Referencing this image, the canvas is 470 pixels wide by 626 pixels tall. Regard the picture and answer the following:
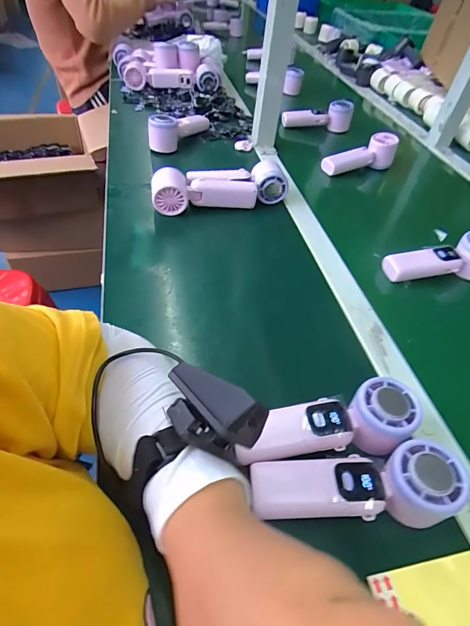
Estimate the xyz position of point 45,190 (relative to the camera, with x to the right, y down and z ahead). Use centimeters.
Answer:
(-64.4, -41.7, 122.4)

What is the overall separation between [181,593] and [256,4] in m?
2.38

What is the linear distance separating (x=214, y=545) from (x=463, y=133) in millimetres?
1015

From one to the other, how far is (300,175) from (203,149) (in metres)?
0.45

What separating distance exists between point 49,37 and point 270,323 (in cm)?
132.6

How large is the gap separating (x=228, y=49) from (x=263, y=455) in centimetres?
179.2

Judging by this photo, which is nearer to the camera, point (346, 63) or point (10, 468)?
point (10, 468)

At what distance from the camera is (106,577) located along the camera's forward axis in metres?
0.19

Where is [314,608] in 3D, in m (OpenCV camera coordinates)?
(0.028, 0.105, 0.128)

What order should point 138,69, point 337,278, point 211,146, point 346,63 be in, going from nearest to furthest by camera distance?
point 337,278 < point 211,146 < point 138,69 < point 346,63

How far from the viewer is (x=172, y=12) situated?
1.33m

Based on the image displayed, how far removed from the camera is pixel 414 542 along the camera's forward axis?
0.30 meters

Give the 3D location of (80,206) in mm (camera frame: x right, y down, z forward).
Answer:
(-553, -383, 1289)

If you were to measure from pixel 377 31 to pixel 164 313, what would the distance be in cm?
159.6

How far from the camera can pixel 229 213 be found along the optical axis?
610 millimetres

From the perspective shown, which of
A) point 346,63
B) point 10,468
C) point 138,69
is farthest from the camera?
point 346,63

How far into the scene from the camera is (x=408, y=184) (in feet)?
3.15

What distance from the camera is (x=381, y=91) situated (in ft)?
3.53

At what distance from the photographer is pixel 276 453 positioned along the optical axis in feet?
1.03

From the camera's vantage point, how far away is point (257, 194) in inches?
23.36

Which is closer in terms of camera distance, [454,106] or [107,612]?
[107,612]

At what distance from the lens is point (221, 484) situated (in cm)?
19.8

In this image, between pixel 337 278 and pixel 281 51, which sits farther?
pixel 281 51
